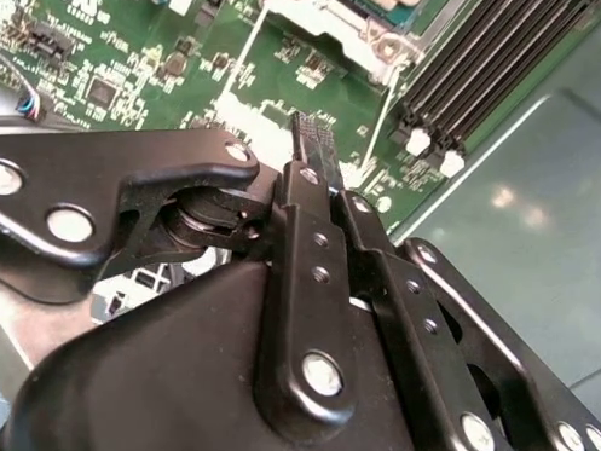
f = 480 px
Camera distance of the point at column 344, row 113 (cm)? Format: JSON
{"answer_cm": 22.5}

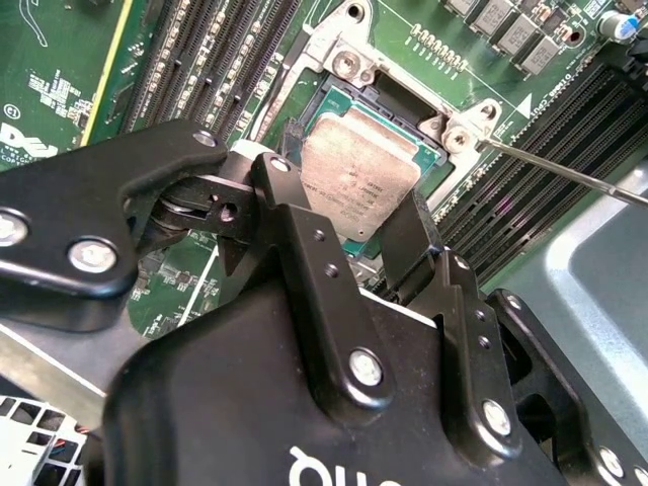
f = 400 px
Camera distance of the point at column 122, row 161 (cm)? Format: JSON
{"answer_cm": 8.3}

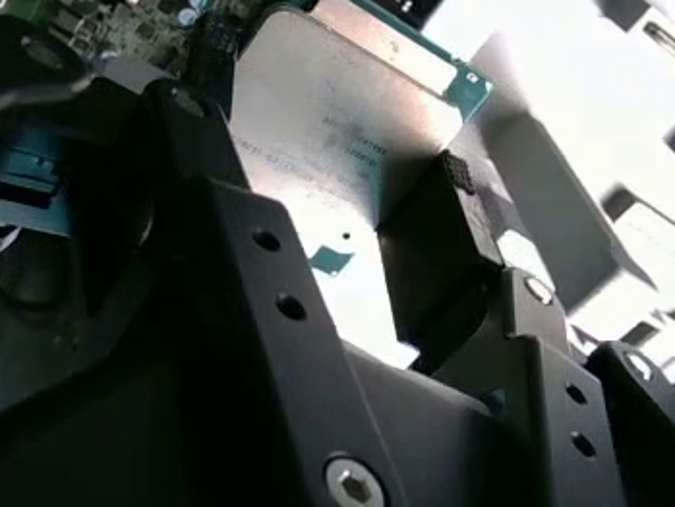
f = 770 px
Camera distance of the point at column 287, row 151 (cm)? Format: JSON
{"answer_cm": 15.0}

